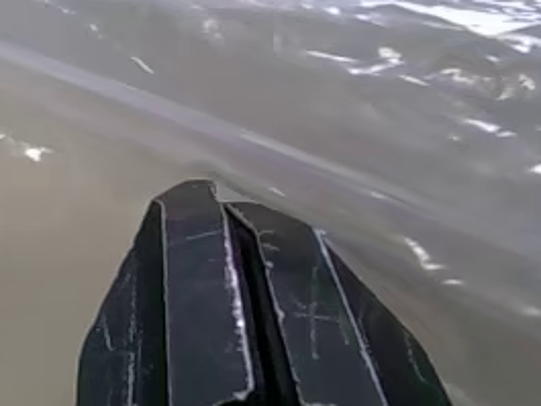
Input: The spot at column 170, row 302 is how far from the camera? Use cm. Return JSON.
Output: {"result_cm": 7.0}
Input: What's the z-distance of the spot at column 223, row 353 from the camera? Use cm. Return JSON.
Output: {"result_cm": 6.5}
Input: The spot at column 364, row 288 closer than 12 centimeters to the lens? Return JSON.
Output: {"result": true}
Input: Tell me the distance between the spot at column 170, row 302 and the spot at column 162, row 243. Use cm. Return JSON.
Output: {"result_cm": 0.9}
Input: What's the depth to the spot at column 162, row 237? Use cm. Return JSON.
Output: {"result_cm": 7.9}
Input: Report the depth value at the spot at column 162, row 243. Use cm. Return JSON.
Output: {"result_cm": 7.8}
